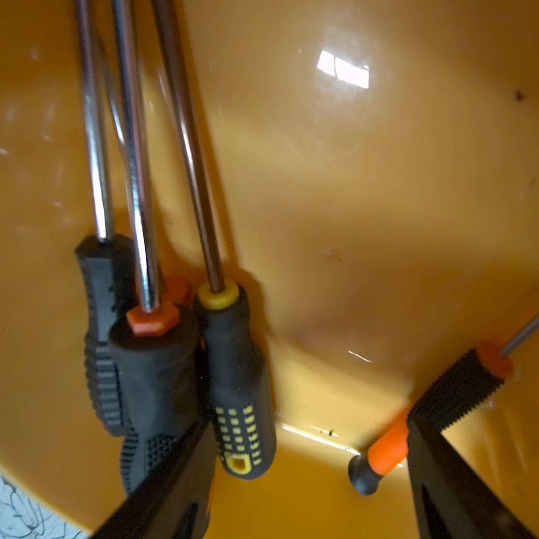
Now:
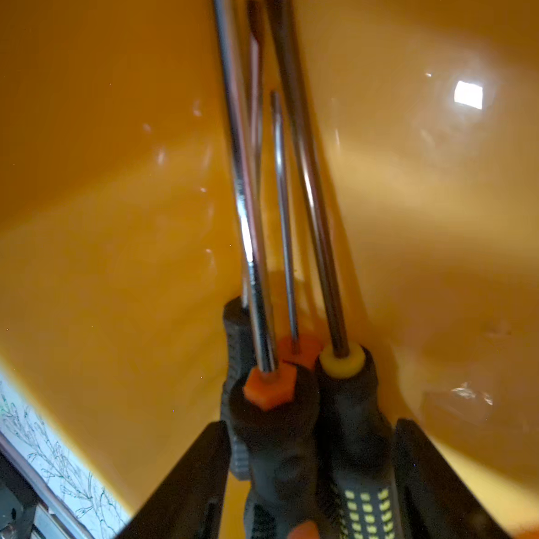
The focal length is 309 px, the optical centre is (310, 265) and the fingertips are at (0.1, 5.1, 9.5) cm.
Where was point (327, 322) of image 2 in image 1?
[203, 262]
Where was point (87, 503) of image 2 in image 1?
out of view
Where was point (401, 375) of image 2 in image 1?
[268, 306]
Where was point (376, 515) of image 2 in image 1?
[242, 427]
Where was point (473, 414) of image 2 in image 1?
[327, 331]
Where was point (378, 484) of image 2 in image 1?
[243, 401]
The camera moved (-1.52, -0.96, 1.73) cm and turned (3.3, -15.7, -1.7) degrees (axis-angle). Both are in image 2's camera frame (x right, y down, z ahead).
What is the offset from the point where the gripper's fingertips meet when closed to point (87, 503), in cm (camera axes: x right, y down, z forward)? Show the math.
Same point in image 1: out of view, so can't triangulate
Estimated depth: about 23.2 cm
Right of the camera: about -16.8 cm
Down from the camera: about 16.8 cm
Offset = (right, down, depth) - fingertips = (-16.8, 16.8, 23.2) - (0.1, 5.1, 9.5) = (-16.9, 11.7, 13.7) cm
Between the fingers? no
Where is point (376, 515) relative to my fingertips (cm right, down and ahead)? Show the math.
Same point in image 1: (242, 427)
Lens distortion: small
With the camera's turn undone = (242, 427) rotated by (-3.3, 15.7, 1.7) degrees = (322, 445)
Disparity in y = 445 - 515 = -70 px
Pixels from centre = 445 - 265 = 180 px
Depth = (focal length * move down - pixels from centre * move ahead) / disparity = (309 * (-0.96) - 180 * 1.73) / (-70) = (-296.64 - 311.4) / (-70) = -608.04 / (-70) = 8.7 cm
Right of the camera: about 1.9 cm
Down from the camera: about 6.6 cm
Offset = (right, down, depth) - fingertips = (1.9, 6.6, 8.7) - (0.1, 5.1, 9.5) = (1.8, 1.5, -0.8) cm
Between the fingers? yes
